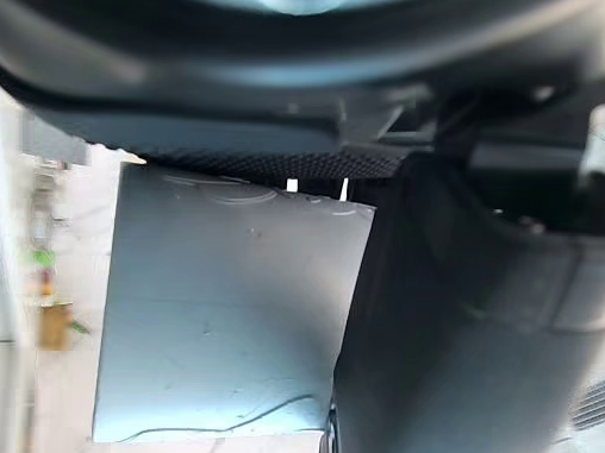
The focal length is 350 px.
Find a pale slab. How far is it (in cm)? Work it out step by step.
Position in the image: (226, 304)
Endpoints: (205, 431), (249, 183)
Apparent size = sqrt((249 - 205)^2 + (431 - 183)^2) = 252 px
Real size: about 5.8 cm
Distance from the camera = focal length * real size / apparent size = 350 * 5.8 / 252 = 8.1 cm
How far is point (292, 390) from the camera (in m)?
0.08
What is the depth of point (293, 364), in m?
0.08
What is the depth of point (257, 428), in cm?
8.0
